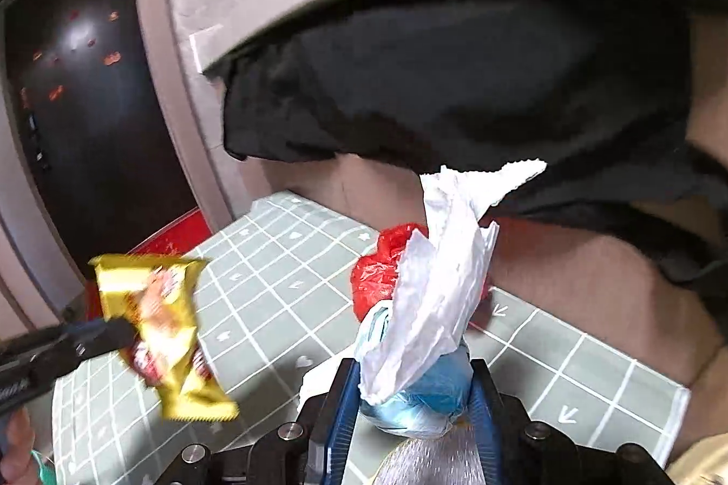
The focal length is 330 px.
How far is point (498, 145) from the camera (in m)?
0.189
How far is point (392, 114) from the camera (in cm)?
21.6
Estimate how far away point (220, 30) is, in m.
0.371
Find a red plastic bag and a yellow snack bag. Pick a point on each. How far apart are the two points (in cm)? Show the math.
Red plastic bag: at (373, 274), depth ≈ 26.0 cm
Yellow snack bag: at (148, 291), depth ≈ 14.0 cm
Gap across the image ≈ 11.5 cm
Depth gap = 26.0 - 14.0 = 12.0 cm
Total distance = √(gap across the image² + depth gap²) = √(11.5² + 12.0²) = 16.6 cm
